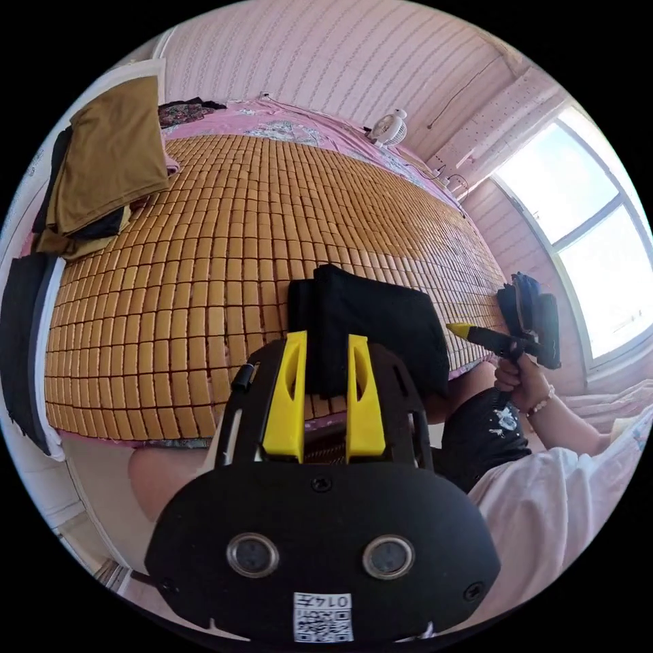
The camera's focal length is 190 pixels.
Give the range difference of the spot at pixel x=368, y=192 relative to the spot at pixel x=203, y=273. -> 264 millimetres
Give the range difference of the spot at pixel x=448, y=192 relative to the spot at pixel x=267, y=273. -> 731 millimetres
Give the range difference of the spot at pixel x=398, y=245 relative to the spot at pixel x=227, y=428. -> 374 millimetres
How far off is the spot at pixel x=413, y=273 from whoever took this picture? -> 420 millimetres
Estimate, in the real 3D scene, the distance from the spot at pixel x=203, y=273 to the spot at pixel x=448, y=192. -> 1611 millimetres
I'd like to know the distance between the spot at pixel x=368, y=192 and the spot at pixel x=267, y=273. -> 467 millimetres
